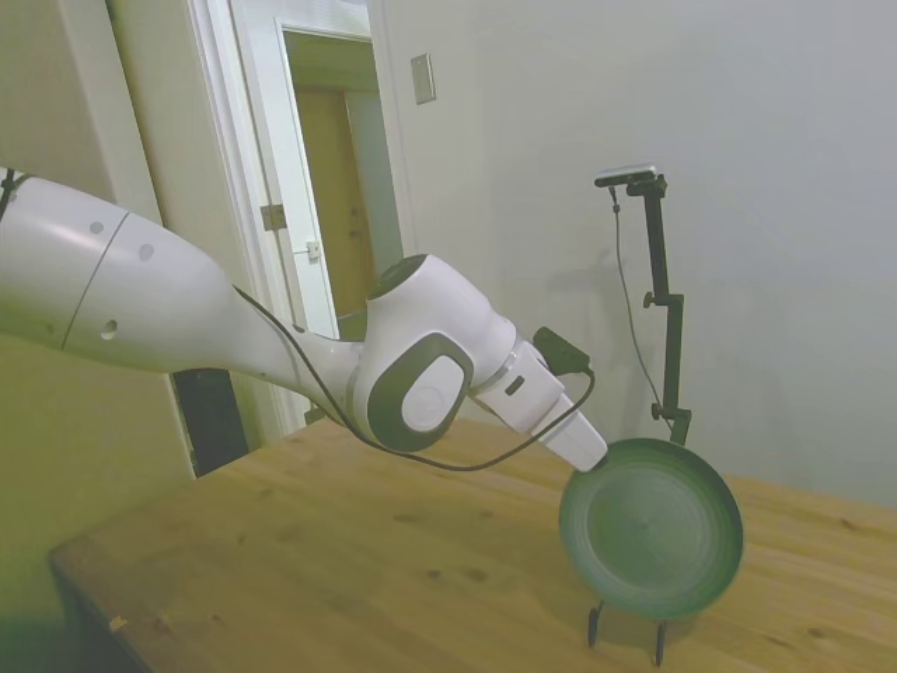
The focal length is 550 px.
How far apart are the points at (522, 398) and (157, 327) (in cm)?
30.7
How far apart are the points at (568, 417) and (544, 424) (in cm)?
2.3
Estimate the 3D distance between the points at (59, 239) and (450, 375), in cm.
29.8
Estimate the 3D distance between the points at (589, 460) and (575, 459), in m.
0.015
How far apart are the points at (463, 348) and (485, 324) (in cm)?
3.3
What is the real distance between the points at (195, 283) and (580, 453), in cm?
36.3
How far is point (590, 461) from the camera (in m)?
0.527
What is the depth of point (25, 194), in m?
0.345
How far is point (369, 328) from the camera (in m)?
0.502
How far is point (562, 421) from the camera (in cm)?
51.2
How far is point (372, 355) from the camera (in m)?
0.489
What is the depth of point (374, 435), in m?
0.478
